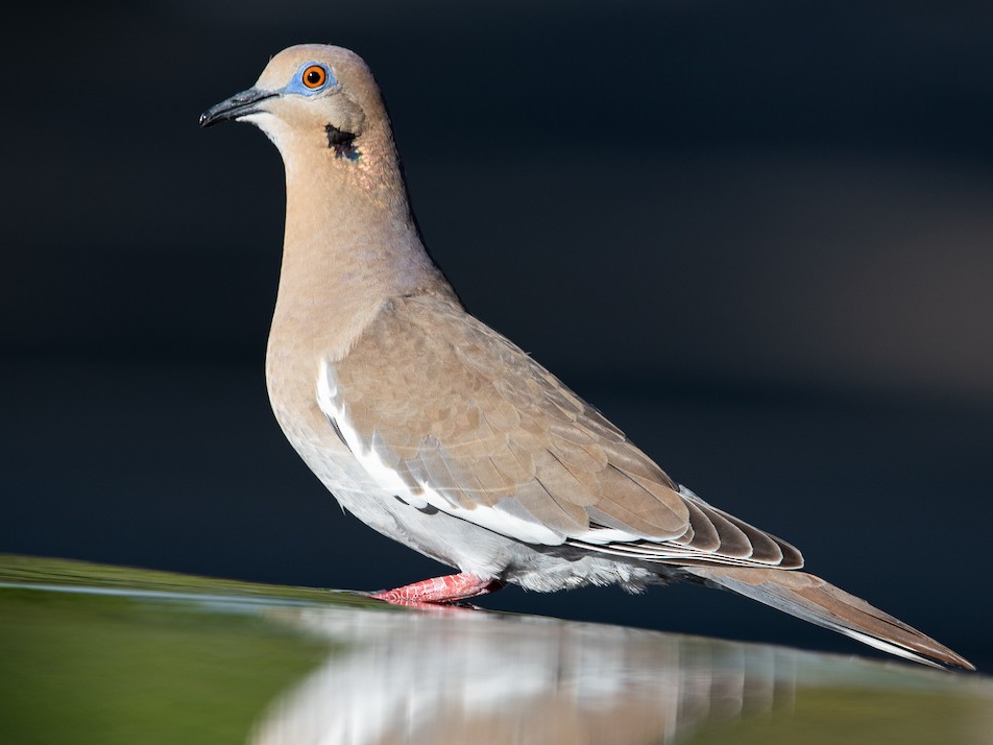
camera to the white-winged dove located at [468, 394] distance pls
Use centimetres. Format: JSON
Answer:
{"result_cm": 57.8}
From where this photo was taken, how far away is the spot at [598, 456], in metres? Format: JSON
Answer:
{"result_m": 0.572}
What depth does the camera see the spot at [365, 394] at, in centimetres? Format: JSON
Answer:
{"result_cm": 57.1}
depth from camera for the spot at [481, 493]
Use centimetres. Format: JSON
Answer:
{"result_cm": 56.2}
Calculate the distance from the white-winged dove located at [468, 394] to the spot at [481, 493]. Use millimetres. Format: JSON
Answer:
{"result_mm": 32}
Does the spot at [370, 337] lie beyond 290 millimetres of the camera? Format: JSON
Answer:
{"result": true}
